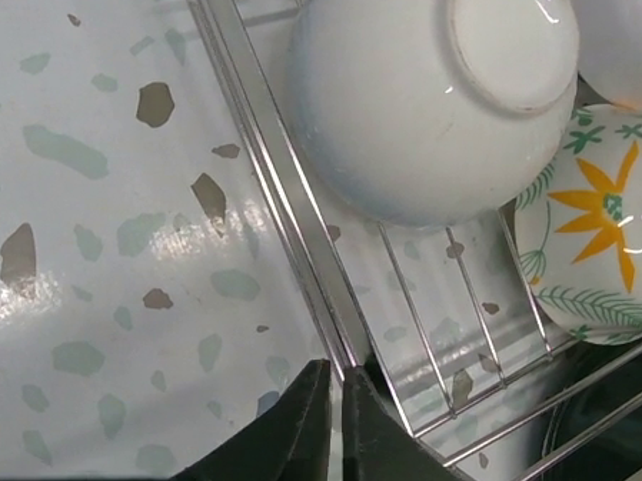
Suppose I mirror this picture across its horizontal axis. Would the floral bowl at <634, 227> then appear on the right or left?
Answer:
right
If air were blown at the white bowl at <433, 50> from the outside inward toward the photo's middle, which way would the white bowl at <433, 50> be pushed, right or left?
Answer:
left
